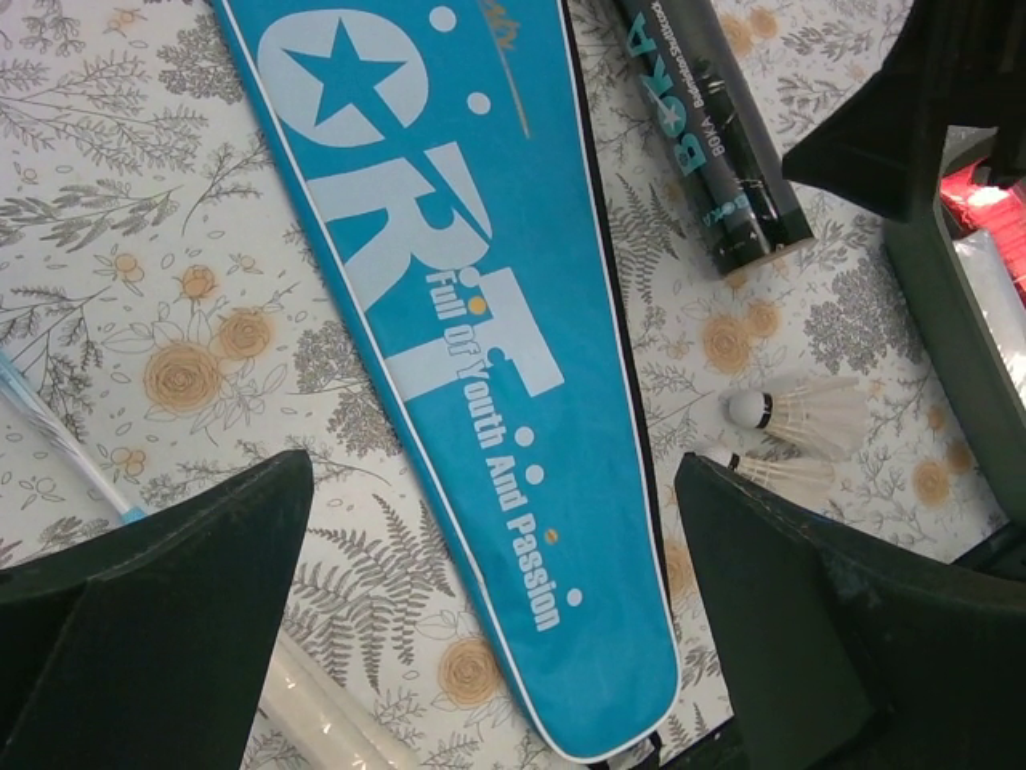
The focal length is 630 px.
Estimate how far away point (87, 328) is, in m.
0.337
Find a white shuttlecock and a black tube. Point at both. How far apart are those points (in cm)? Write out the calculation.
White shuttlecock: pixel (821, 416), depth: about 42.2 cm
Black tube: pixel (749, 215), depth: about 42.2 cm
Gap in the image plane: about 14.4 cm
Depth gap = 42.2 - 42.2 = 0.0 cm
Straight-line distance = sqrt(gap in the image plane^2 + depth gap^2) = sqrt(14.4^2 + 0.0^2) = 14.4 cm
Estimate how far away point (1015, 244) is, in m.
0.487
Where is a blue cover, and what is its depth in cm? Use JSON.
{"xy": [425, 124], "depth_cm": 40.1}
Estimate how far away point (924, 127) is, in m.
0.249
